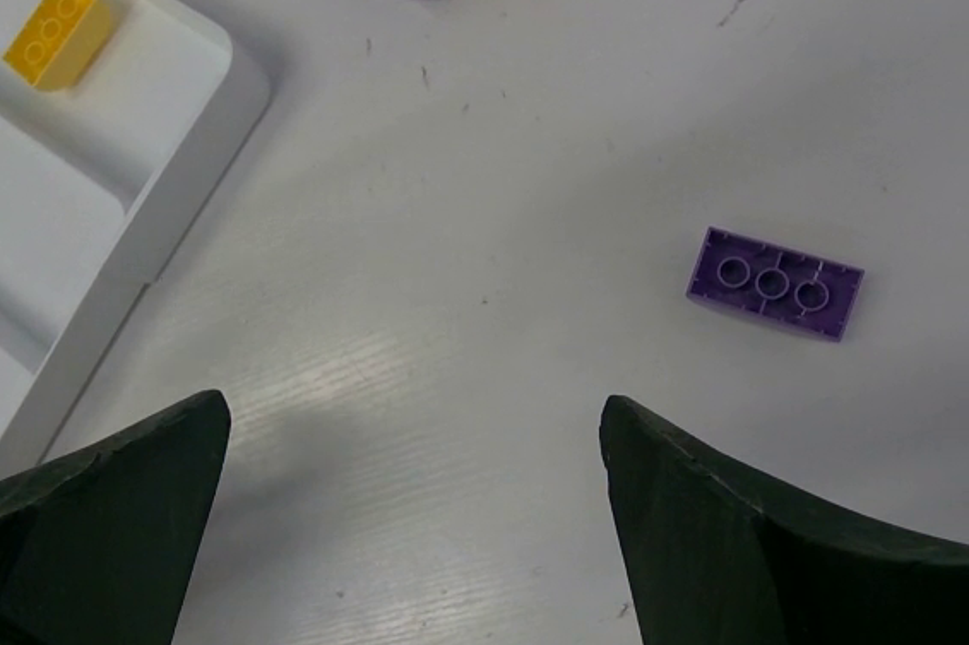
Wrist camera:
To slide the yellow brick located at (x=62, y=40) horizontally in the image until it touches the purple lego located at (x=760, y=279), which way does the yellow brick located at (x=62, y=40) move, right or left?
right
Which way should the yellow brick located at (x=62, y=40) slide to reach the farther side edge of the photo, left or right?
right
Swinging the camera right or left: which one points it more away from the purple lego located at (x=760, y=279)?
left
